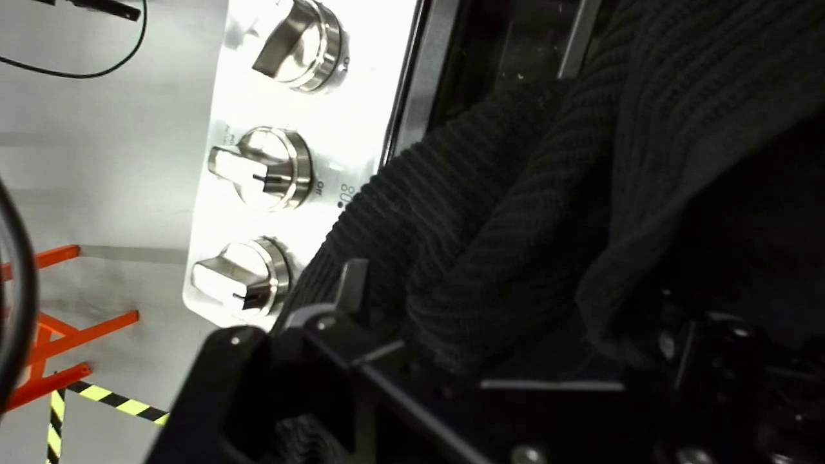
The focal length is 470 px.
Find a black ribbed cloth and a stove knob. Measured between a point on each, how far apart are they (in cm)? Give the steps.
Black ribbed cloth: at (574, 220), depth ≈ 15.8 cm
Stove knob: at (242, 278), depth ≈ 26.7 cm
Difference across the image ≈ 15.3 cm
Depth difference = 26.7 - 15.8 = 10.9 cm
Total distance = √(difference across the image² + depth difference²) = √(15.3² + 10.9²) = 18.8 cm
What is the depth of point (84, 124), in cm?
143.3
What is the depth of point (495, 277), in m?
0.160
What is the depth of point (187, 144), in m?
1.375
